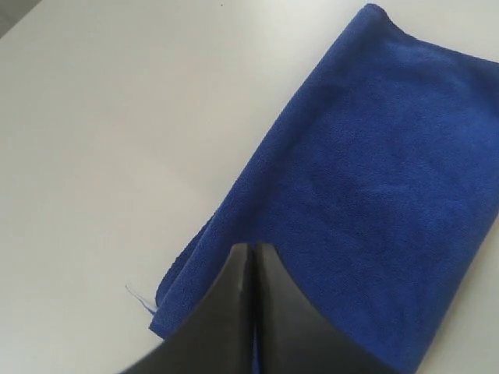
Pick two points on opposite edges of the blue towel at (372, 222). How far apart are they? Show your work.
Physical span ≈ 16.5 cm
Edges: (250, 159), (465, 270)
Apparent span = √((465 - 250)² + (270 - 159)²) = 242 px
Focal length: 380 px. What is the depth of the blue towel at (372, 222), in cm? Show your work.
Depth = focal length · physical span / apparent span = 380 · 16.5 / 242 = 25.9 cm
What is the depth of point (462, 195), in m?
0.27
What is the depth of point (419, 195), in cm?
27.7
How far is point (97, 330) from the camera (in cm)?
28.8
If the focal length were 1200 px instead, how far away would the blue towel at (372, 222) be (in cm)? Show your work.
Depth = focal length · physical span / apparent span = 1200 · 16.5 / 242 = 81.8 cm
